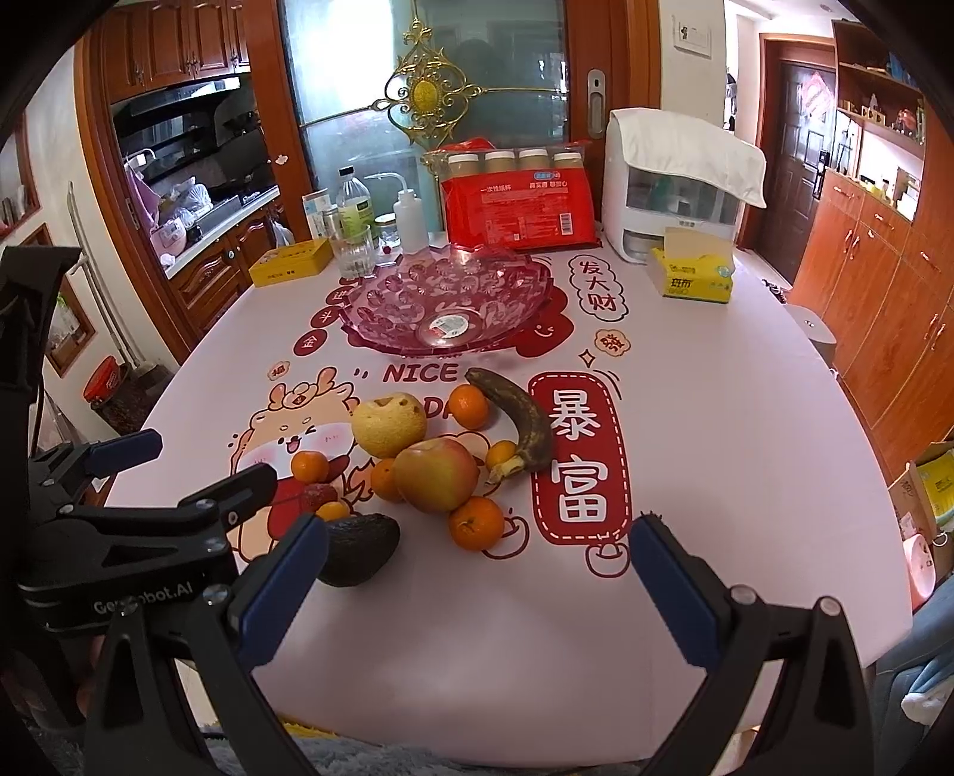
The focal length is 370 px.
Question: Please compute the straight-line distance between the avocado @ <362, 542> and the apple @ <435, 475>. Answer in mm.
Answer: Somewhere around 78 mm.

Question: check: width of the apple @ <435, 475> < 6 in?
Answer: yep

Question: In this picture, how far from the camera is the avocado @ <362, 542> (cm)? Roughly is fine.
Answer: The avocado @ <362, 542> sits about 26 cm away.

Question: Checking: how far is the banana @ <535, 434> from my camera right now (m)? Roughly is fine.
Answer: Approximately 0.32 m.

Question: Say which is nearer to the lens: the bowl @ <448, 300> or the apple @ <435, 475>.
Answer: The apple.

